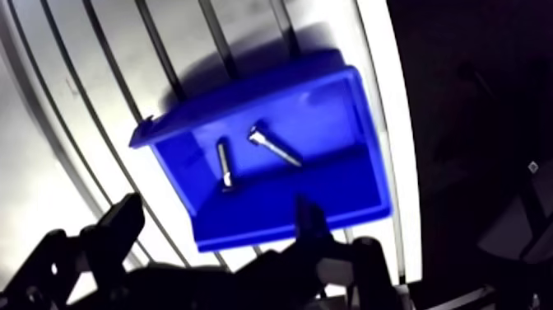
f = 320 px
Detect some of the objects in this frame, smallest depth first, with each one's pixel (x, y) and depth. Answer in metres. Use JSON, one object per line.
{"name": "blue plastic bin", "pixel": [317, 104], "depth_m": 0.237}
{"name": "silver metal bolt", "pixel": [256, 137], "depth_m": 0.245}
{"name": "silver metal bolt", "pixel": [226, 174], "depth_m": 0.271}

